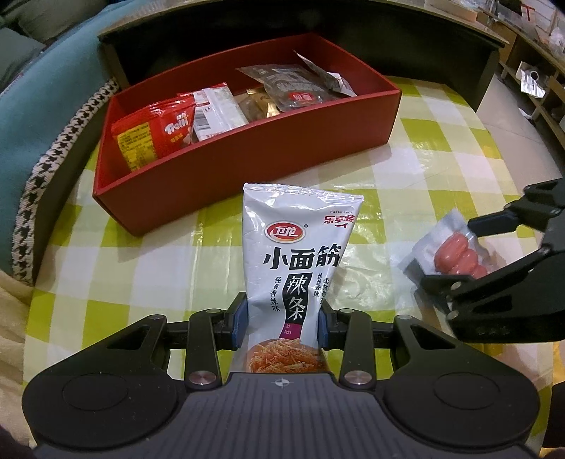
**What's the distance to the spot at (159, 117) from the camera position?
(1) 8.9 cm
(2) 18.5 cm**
2

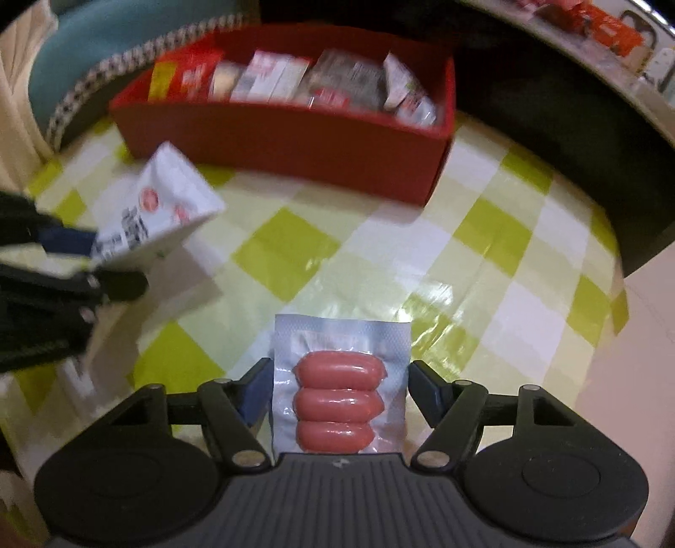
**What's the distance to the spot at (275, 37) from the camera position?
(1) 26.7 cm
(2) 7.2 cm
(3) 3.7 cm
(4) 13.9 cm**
1

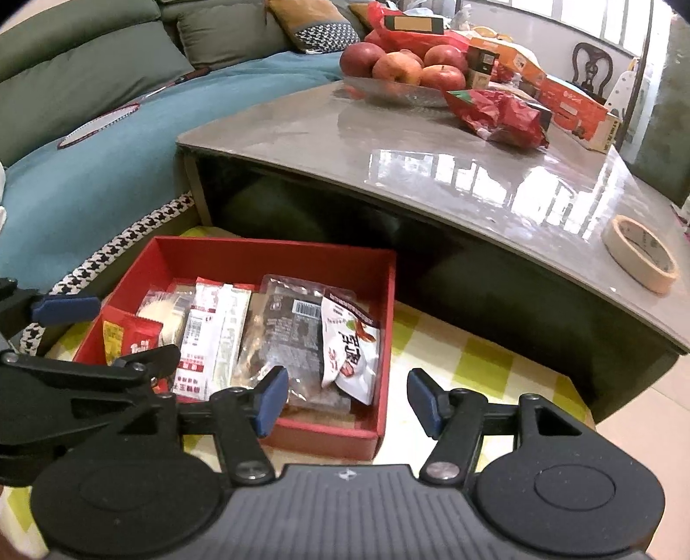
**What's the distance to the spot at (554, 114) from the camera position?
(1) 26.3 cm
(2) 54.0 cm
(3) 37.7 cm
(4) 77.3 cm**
2

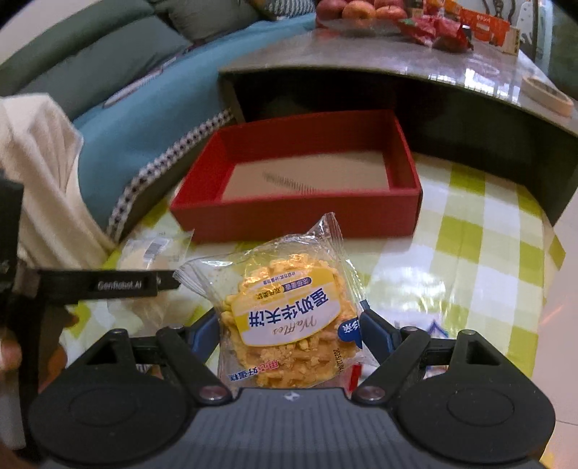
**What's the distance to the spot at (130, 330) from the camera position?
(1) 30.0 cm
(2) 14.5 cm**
1

